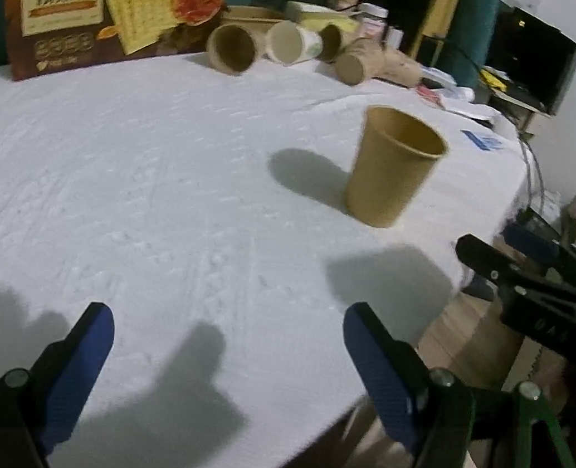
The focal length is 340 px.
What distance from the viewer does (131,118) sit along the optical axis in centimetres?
30.4

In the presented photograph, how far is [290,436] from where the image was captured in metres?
0.150

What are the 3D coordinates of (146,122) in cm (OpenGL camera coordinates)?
(-13.7, 11.0, -30.4)

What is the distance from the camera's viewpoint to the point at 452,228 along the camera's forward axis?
0.310 meters

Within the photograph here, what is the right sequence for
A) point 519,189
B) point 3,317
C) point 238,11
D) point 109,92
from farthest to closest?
1. point 238,11
2. point 519,189
3. point 109,92
4. point 3,317

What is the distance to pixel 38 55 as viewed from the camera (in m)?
0.315

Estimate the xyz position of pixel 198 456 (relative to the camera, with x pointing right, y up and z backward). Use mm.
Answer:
(-36, -104, -131)

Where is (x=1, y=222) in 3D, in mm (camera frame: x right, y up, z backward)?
(-197, 6, -177)

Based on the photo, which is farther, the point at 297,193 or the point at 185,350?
the point at 297,193

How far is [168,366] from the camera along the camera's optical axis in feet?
0.517

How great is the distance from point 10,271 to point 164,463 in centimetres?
14.5

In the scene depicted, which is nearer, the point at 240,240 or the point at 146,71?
the point at 240,240

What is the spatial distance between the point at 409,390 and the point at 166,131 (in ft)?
0.988

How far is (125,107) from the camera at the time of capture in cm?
31.7

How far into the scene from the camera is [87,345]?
0.279 ft

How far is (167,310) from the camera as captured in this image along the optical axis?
179 mm

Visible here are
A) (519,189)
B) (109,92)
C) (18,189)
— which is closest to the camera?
(18,189)

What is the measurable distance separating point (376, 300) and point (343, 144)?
19.9 centimetres

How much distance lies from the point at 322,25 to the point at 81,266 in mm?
587

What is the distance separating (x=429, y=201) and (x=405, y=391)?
0.952ft

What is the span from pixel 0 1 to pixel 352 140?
1.846 ft

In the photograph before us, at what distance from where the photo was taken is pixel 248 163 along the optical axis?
296 millimetres

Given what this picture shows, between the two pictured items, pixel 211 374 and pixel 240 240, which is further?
pixel 240 240
